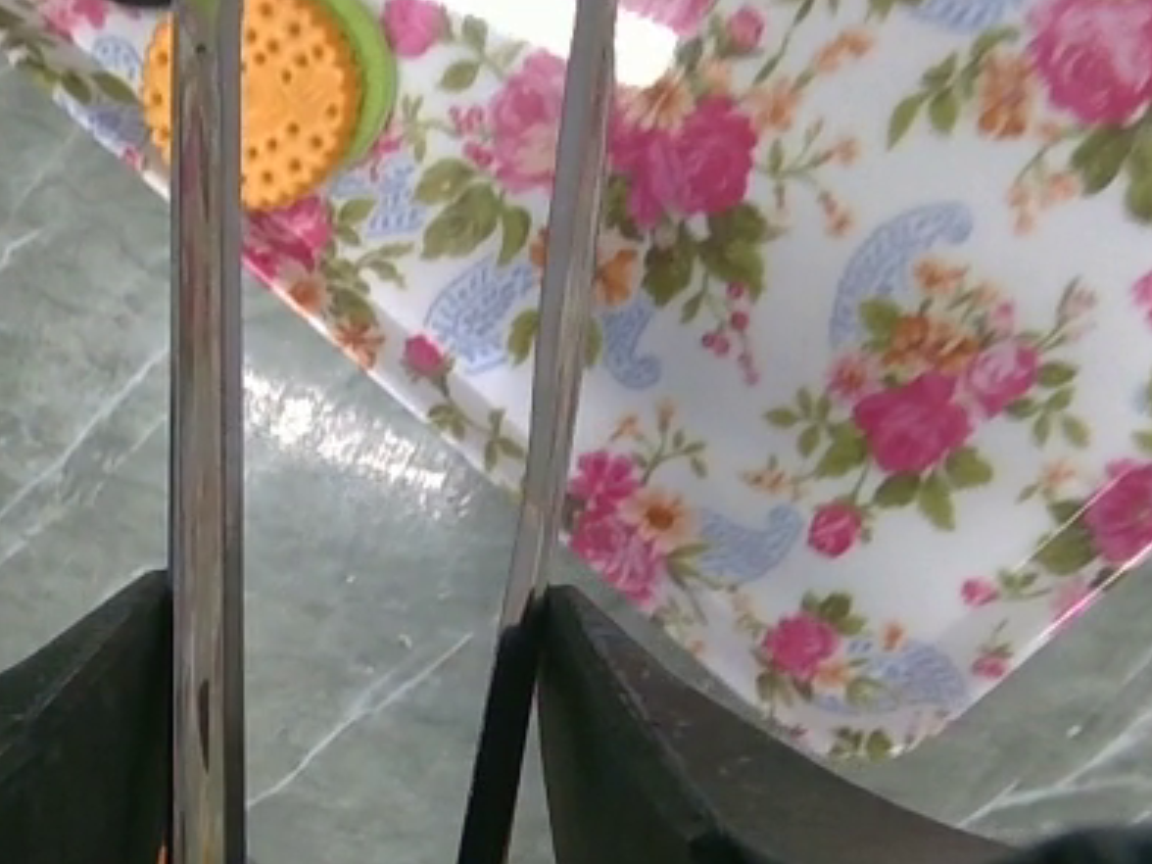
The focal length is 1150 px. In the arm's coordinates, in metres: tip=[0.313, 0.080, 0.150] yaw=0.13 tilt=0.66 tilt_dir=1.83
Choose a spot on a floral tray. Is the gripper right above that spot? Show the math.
Floral tray: at (980, 265)
Going straight down, the gripper lands at: (444, 424)
Error right in the picture: about 0.119 m
Error up in the picture: about 0.037 m
Picture right, in the arm's axes = (cos(yaw), sin(yaw)) = (cos(0.13), sin(0.13)) = (0.992, 0.130)
Picture up, in the arm's axes = (-sin(yaw), cos(yaw)) = (-0.130, 0.992)
Move = error right * picture right + error up * picture up = 0.119 * (0.992, 0.130) + 0.037 * (-0.130, 0.992) = (0.113, 0.052) m
New position = tip + move = (0.313, 0.080) + (0.113, 0.052) = (0.426, 0.132) m
Distance to move = sqrt(0.113^2 + 0.052^2) = 0.124 m
Lined up (within 0.02 m)? 0.124 >= 0.02, so no
